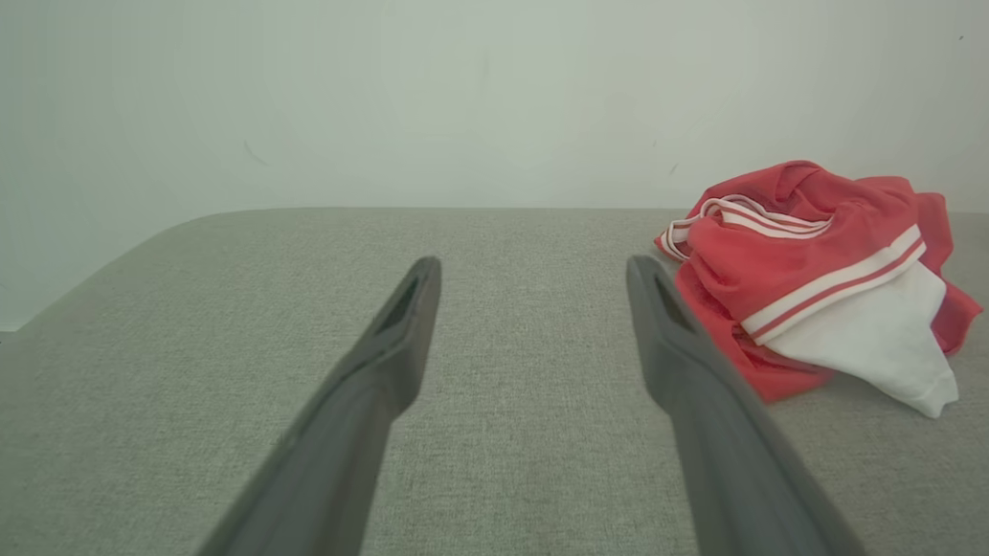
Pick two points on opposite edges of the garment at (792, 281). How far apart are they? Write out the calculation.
Actual span ≈ 19.3 cm
Endpoints: (679, 271), (970, 298)
Apparent span = √((970 − 679)² + (298 − 271)²) = 292 px
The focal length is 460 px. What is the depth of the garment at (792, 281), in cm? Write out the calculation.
Depth = focal length × actual span / apparent span = 460 × 19.3 / 292 = 30.4 cm
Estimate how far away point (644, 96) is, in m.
0.63
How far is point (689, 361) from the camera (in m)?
0.08
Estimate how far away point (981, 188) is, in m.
0.72
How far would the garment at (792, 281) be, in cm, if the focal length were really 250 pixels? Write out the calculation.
Depth = focal length × actual span / apparent span = 250 × 19.3 / 292 = 16.5 cm
